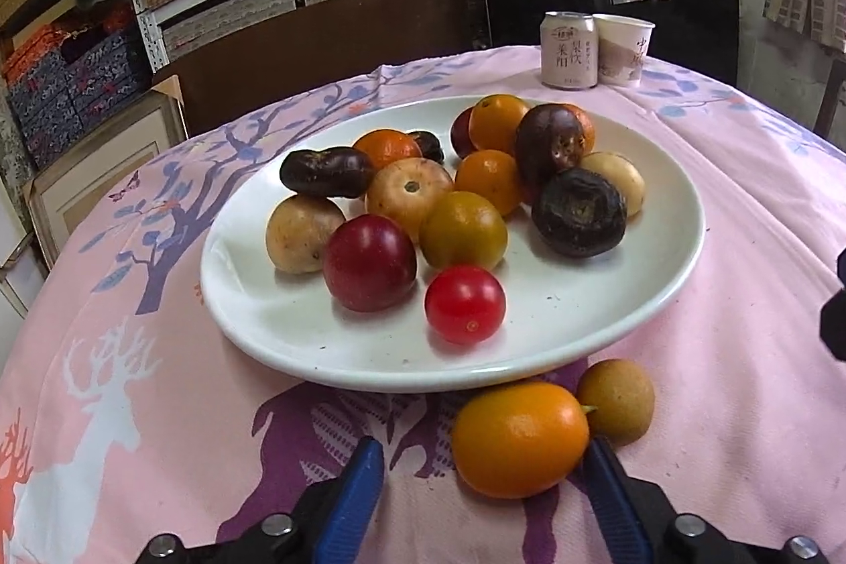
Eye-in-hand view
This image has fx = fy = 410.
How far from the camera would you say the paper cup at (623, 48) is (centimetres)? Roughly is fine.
35 cm
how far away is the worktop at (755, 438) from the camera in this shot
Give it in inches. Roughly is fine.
5 in
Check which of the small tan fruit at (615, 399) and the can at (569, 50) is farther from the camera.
the can
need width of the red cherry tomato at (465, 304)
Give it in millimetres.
29 mm
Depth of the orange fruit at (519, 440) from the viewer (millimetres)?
106 mm
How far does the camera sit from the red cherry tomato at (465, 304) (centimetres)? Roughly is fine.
14 cm
